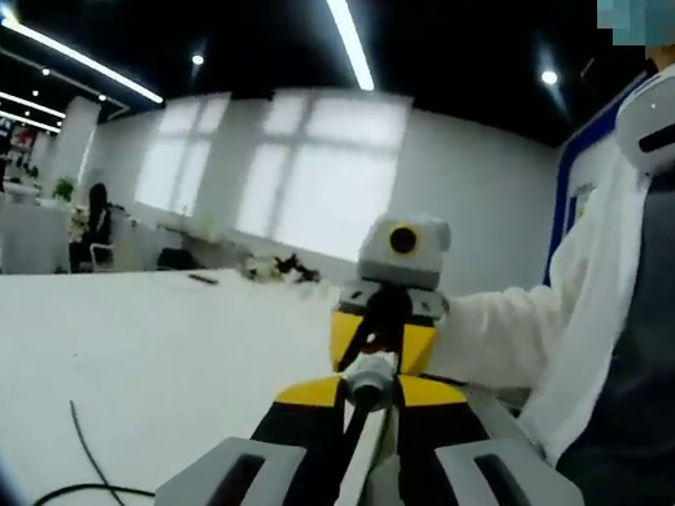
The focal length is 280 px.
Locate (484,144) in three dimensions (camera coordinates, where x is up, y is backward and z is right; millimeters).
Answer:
(1062, -2235, 1399)

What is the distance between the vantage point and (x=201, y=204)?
2940 mm

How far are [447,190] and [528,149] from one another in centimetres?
102.0

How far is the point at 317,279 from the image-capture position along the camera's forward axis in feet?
6.73

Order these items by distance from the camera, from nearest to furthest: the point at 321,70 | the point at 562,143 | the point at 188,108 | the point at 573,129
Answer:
the point at 573,129 → the point at 562,143 → the point at 321,70 → the point at 188,108

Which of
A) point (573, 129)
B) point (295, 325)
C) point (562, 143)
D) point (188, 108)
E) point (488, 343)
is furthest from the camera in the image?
point (188, 108)

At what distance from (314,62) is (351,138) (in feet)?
3.34

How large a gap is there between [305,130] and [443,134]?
139.7 centimetres

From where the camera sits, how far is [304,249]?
2633 millimetres

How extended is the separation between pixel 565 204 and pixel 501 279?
972 mm

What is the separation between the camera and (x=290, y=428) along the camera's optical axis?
69 millimetres

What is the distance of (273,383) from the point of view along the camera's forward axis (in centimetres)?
59.5

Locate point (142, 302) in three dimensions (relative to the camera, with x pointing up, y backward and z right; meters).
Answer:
(-0.171, -0.778, -0.693)

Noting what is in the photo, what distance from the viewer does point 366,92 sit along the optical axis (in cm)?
252.9

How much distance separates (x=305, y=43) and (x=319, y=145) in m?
1.14

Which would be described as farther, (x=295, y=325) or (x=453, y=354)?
(x=295, y=325)

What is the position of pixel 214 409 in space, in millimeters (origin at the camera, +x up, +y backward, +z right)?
(-298, -431, -245)

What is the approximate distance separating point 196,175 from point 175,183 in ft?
1.27

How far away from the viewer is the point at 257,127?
2806 millimetres

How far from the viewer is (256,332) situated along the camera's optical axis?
876mm

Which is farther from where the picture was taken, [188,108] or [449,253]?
[188,108]

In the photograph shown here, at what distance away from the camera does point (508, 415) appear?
217 millimetres
